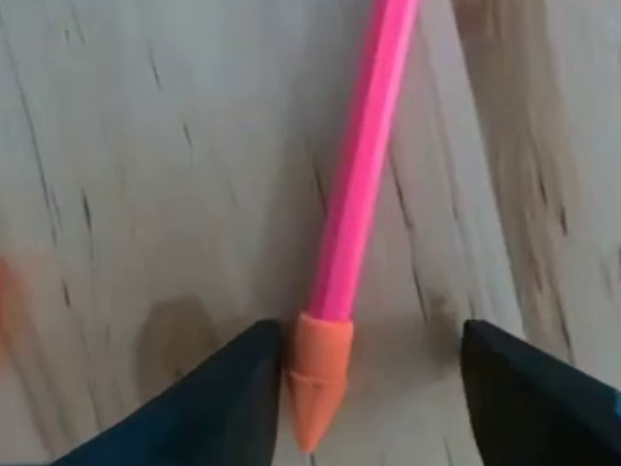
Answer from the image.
> Is the camera more than 60 millimetres away from point (x=518, y=59)? Reply YES or NO.
YES.
> Is the camera more than 200 millimetres away from point (x=111, y=309)? Reply YES or NO.
NO.
> Is the camera more than 52 millimetres away from point (x=250, y=99)? Reply YES or NO.
YES.
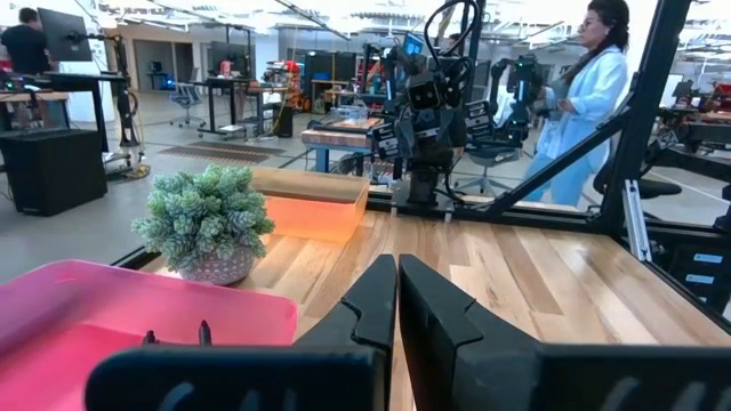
> Is the camera more than 2000 millimetres away from point (x=313, y=23)? Reply YES or NO.
YES.
> Is the camera more than 2000 millimetres away from point (x=248, y=153)? Reply YES or NO.
YES.
> Is the camera more than 2400 millimetres away from point (x=223, y=117)? Reply YES or NO.
YES.
